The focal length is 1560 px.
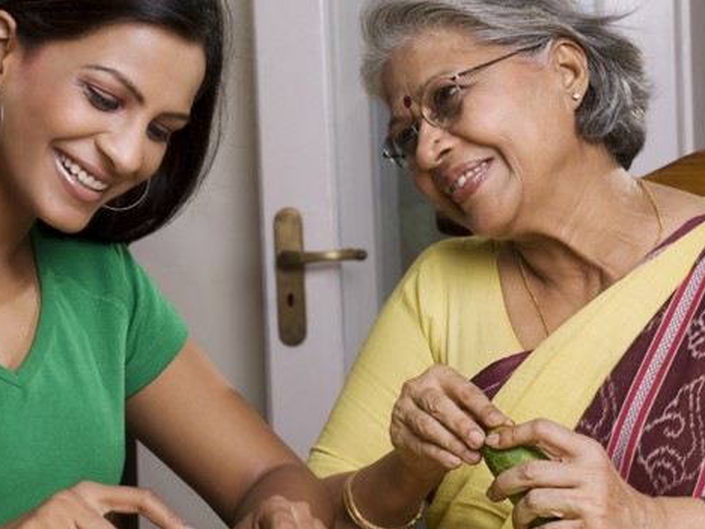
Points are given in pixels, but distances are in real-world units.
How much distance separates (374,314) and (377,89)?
48.5 inches

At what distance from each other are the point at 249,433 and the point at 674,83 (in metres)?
1.33

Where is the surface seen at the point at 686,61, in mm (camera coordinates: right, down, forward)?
(617, -376, 2905)

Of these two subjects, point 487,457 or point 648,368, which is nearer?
point 487,457

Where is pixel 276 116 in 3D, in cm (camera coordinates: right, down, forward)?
(-15, -30, 314)

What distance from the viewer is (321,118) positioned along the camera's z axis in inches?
123

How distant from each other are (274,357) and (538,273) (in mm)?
1230

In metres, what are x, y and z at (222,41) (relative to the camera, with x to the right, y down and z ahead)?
(-0.15, -0.26, 1.83)

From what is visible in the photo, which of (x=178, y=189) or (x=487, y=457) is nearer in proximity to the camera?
(x=487, y=457)

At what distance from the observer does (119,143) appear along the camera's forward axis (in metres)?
1.65

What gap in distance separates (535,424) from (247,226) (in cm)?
197

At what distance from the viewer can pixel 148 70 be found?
1669 millimetres

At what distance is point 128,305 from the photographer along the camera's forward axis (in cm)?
193

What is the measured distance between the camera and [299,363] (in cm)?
315

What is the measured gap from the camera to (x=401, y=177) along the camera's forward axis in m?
3.19

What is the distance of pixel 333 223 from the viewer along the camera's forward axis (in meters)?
3.13

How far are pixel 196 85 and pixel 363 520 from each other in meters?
0.54

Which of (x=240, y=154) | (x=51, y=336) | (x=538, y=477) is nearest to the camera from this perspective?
(x=538, y=477)

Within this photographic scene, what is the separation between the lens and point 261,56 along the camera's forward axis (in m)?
3.15

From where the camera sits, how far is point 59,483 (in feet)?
5.73

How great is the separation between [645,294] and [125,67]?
68 centimetres

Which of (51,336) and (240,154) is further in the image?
(240,154)

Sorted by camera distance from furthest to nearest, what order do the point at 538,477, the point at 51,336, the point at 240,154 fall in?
1. the point at 240,154
2. the point at 51,336
3. the point at 538,477
